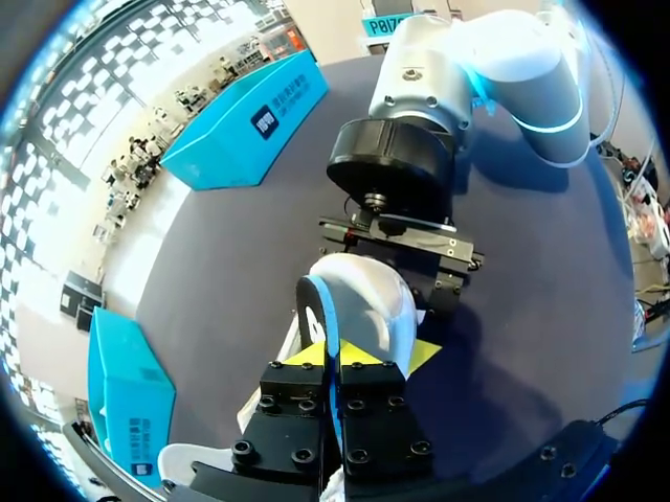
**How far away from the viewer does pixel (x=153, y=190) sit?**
159.3 inches

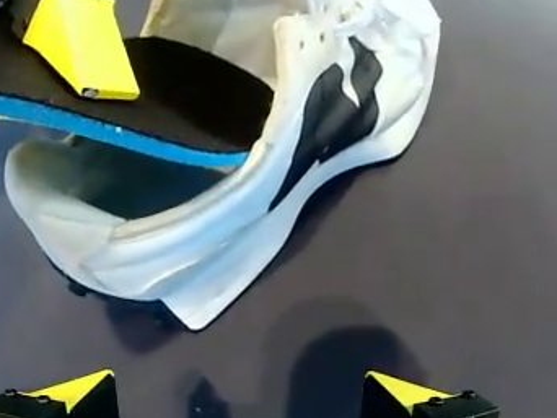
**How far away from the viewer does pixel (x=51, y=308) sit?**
7.7 inches

